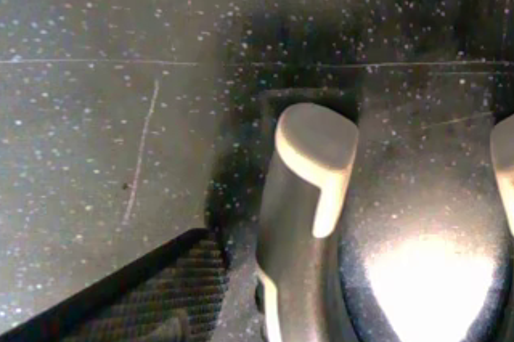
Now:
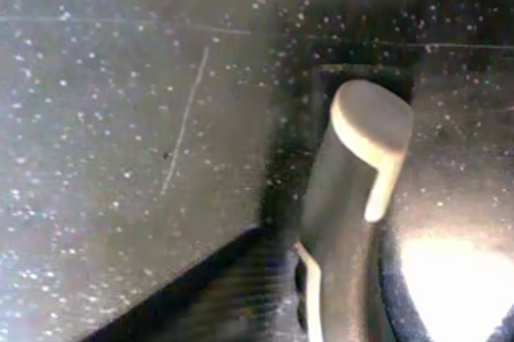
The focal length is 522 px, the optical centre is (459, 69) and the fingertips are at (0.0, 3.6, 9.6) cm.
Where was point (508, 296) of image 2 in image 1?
[470, 301]
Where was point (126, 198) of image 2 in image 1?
[88, 230]
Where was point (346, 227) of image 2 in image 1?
[297, 245]
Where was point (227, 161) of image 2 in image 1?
[185, 188]
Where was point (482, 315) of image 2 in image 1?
[447, 321]
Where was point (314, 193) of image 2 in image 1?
[265, 214]
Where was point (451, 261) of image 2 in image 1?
[413, 270]
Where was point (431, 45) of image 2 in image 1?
[371, 65]
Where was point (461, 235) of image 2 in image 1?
[418, 244]
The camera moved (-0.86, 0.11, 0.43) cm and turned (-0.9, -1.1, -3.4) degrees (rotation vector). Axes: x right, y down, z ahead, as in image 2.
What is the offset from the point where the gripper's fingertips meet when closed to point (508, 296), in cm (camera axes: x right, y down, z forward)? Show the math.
Match in image 1: (470, 301)
Lens distortion: small
Corrected for the turn = (470, 301) rotated by (0.9, 1.1, 3.4) degrees = (466, 292)
Parallax in x = 466 - 508 = -42 px
Pixels from centre = 466 - 459 = 7 px
Depth = (focal length * move right - pixels from centre * move ahead) / parallax = (522 * (-0.86) - 7 * 0.43) / (-42) = (-448.92 - 3.01) / (-42) = -451.93 / (-42) = 10.8 cm
Right of the camera = (x - centre x) * depth / focal length = (508 - 459) * 10.8 / 522 = 1.0 cm
Down from the camera = (y - centre y) * depth / focal length = (296 - 69) * 10.8 / 522 = 4.7 cm
From the fingertips = (right, down, depth) - fingertips = (1.0, 4.7, 10.8) - (0.0, 3.6, 9.6) = (1.0, 1.1, 1.2) cm
Between the fingers? maybe
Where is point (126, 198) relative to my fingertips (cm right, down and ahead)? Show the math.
Match in image 1: (88, 230)
Lens distortion: small
Corrected for the turn = (88, 230) rotated by (0.9, 1.1, 3.4) degrees = (96, 197)
Parallax in x = 96 - 126 = -30 px
Pixels from centre = 96 - 459 = -363 px
Depth = (focal length * move right - pixels from centre * move ahead) / parallax = (522 * (-0.86) - (-363) * 0.43) / (-30) = (-448.92 - (-156.09)) / (-30) = -292.83 / (-30) = 9.8 cm
Right of the camera = (x - centre x) * depth / focal length = (126 - 459) * 9.8 / 522 = -6.3 cm
Down from the camera = (y - centre y) * depth / focal length = (198 - 69) * 9.8 / 522 = 2.4 cm
From the fingertips = (right, down, depth) - fingertips = (-6.3, 2.4, 9.8) - (0.0, 3.6, 9.6) = (-6.3, -1.2, 0.2) cm
Between the fingers? no
